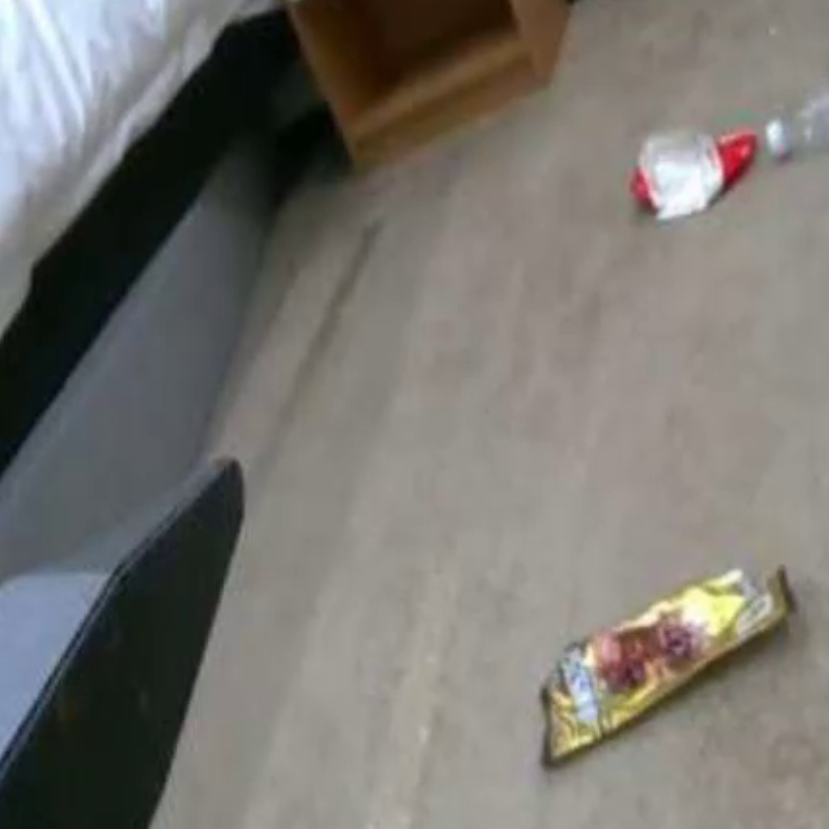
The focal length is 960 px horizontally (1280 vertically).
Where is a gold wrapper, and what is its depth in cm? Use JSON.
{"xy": [631, 666], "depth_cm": 73.7}
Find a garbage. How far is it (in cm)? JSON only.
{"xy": [684, 170], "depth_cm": 119.3}
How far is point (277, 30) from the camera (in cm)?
187.1
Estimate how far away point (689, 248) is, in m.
1.13
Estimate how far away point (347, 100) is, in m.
1.81
